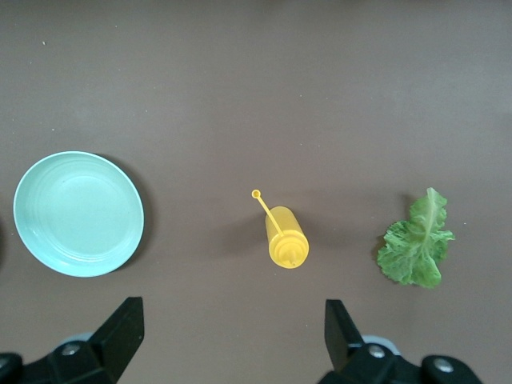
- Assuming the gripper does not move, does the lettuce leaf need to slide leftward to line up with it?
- Yes
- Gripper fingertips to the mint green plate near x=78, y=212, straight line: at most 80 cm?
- Yes
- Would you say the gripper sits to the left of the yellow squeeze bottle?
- Yes
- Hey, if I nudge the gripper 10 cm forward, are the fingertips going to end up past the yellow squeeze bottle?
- No
